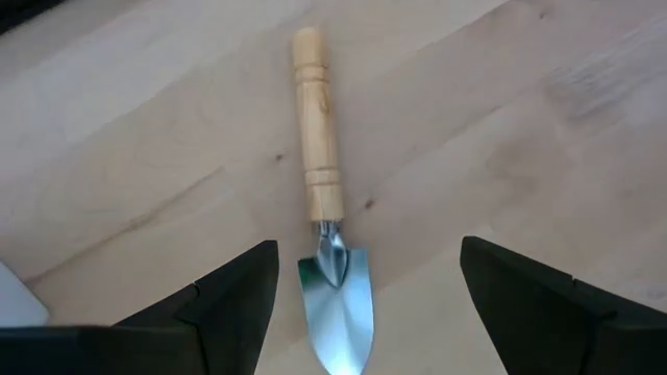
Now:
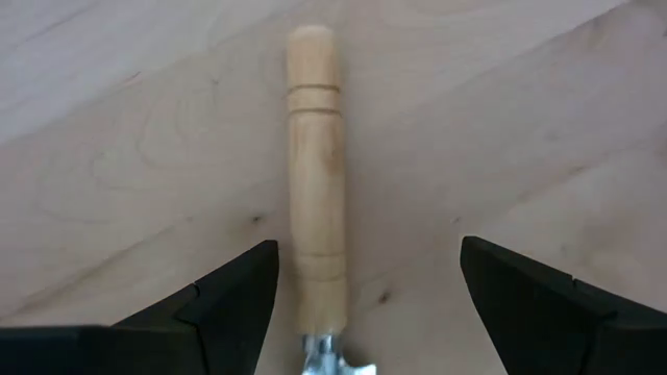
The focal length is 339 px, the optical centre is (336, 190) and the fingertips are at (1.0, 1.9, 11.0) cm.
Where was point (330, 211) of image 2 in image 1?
[327, 141]
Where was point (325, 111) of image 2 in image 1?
[318, 80]
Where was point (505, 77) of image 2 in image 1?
[434, 54]
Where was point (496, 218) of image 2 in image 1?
[441, 146]
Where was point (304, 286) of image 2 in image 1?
[312, 190]
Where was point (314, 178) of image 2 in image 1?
[314, 121]
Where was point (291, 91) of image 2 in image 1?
[296, 70]
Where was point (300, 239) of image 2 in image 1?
[308, 161]
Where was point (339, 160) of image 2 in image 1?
[330, 110]
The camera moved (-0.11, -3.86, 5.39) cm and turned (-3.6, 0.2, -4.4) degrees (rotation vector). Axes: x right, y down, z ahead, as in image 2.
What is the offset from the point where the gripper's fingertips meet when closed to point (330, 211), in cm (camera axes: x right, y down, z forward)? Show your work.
Match in image 1: (327, 141)
Lens distortion: small
With the camera's turn undone = (327, 141) rotated by (3.6, -0.2, 4.4) degrees = (330, 118)
Disparity in y = 118 − 211 = -93 px
Pixels from centre = 118 − 190 = -72 px
Depth = (focal length × move down − pixels from centre × move ahead) ÷ disparity = (339 × (-3.86) − (-72) × 5.39) ÷ (-93) = (-1308.54 − (-388.08)) ÷ (-93) = -920.46 ÷ (-93) = 9.9 cm
Right of the camera = (x − centre x) × depth ÷ focal length = (330 − 336) × 9.9 ÷ 339 = -0.2 cm
Down from the camera = (y − centre y) × depth ÷ focal length = (211 − 190) × 9.9 ÷ 339 = 0.6 cm
From the fingertips = (right, down, depth) − fingertips = (-0.2, 0.6, 9.9) − (1.0, 1.9, 11.0) = (-1.2, -1.3, -1.1) cm
Would closing now pinch that exact spot? maybe
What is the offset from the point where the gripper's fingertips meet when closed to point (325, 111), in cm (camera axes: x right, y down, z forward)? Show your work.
Match in image 1: (318, 80)
Lens distortion: small
With the camera's turn undone = (318, 80) rotated by (3.6, -0.2, 4.4) degrees = (326, 55)
Disparity in y = 55 − 111 = -56 px
Pixels from centre = 55 − 190 = -135 px
Depth = (focal length × move down − pixels from centre × move ahead) ÷ disparity = (339 × (-3.86) − (-135) × 5.39) ÷ (-56) = (-1308.54 − (-727.65)) ÷ (-56) = -580.89 ÷ (-56) = 10.4 cm
Right of the camera = (x − centre x) × depth ÷ focal length = (325 − 336) × 10.4 ÷ 339 = -0.3 cm
Down from the camera = (y − centre y) × depth ÷ focal length = (111 − 190) × 10.4 ÷ 339 = -2.4 cm
From the fingertips = (right, down, depth) − fingertips = (-0.3, -2.4, 10.4) − (1.0, 1.9, 11.0) = (-1.3, -4.3, -0.6) cm
Would closing now pinch that exact spot? no
